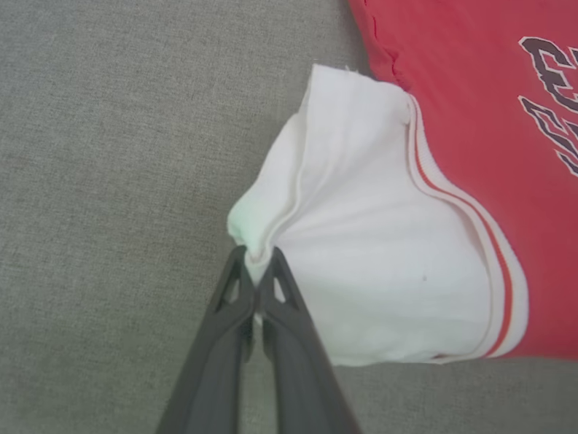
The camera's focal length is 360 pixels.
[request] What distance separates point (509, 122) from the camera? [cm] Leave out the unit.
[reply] 20.3
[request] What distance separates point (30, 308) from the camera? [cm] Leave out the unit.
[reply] 16.9
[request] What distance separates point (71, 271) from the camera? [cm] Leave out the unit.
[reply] 17.5
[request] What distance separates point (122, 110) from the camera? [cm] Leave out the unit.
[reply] 19.8
